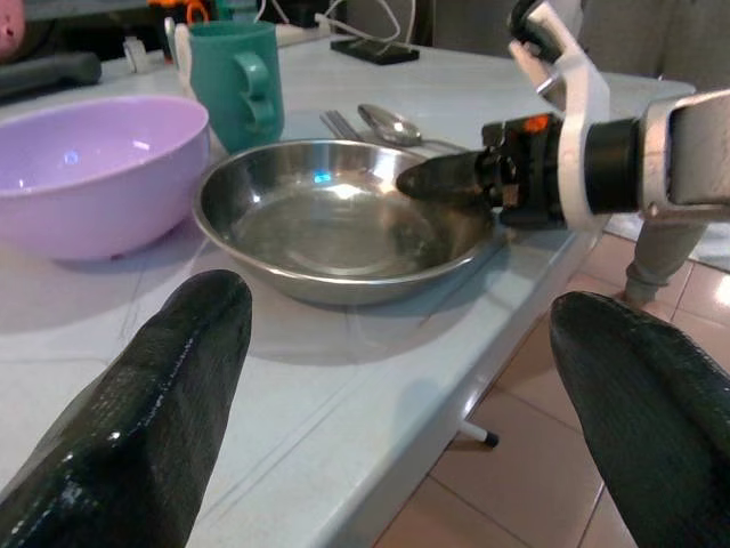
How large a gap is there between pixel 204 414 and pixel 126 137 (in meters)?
0.300

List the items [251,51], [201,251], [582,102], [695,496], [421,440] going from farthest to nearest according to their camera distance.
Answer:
[251,51] > [201,251] > [582,102] > [421,440] > [695,496]

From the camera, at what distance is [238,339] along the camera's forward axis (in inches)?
3.73

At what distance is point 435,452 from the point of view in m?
0.194

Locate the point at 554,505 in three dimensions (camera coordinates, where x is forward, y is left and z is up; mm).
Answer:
(863, -347, -430)

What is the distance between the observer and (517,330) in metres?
0.235

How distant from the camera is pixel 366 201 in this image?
12.08 inches

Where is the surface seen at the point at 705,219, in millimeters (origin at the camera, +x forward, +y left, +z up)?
(205, -149, 24)

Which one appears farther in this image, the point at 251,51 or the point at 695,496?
the point at 251,51

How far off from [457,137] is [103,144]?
282 millimetres

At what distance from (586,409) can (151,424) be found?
0.241 feet

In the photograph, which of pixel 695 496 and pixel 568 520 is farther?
pixel 568 520

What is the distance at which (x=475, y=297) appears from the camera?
234mm

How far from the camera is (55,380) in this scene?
7.91 inches

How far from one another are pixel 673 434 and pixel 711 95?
195 mm

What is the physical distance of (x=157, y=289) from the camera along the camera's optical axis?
0.250 m

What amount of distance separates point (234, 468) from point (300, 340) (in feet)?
0.215

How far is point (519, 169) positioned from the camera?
0.793ft

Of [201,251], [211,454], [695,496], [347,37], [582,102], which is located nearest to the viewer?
[695,496]

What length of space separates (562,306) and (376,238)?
0.187 metres

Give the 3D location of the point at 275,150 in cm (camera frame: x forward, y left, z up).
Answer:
(30.5, 6.1, 8.1)

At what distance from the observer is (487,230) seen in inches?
9.45
